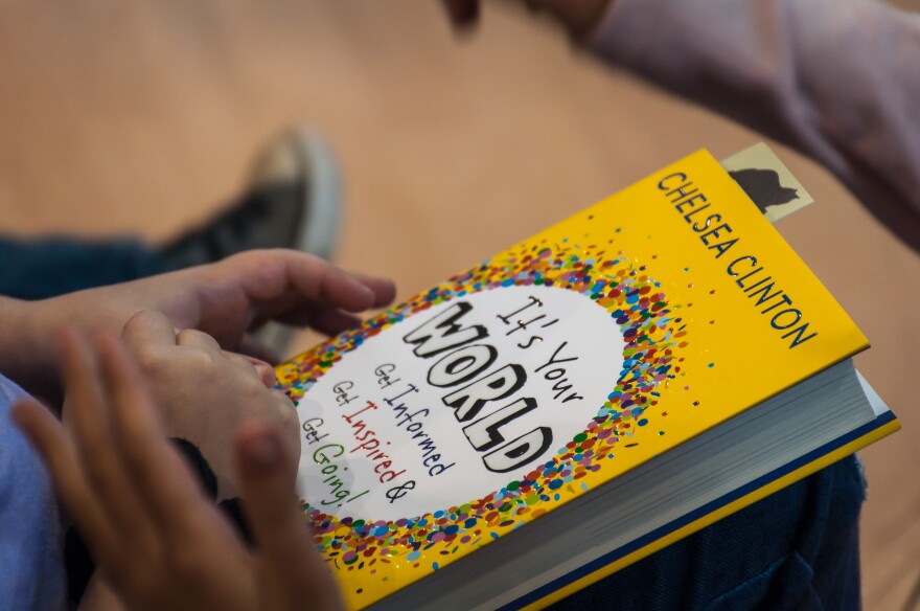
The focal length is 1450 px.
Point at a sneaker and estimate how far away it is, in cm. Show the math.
Pixel: (273, 215)
Edge pixels: (175, 269), (327, 145)
Span in the image = sqrt((327 - 175)^2 + (269 - 145)^2) = 196 px
Physical span ≈ 14.0 cm
Depth = focal length * physical span / span in the image = 1450 * 14.0 / 196 = 103.6 cm
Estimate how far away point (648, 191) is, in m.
0.604
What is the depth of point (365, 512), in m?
0.550
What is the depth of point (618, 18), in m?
0.620
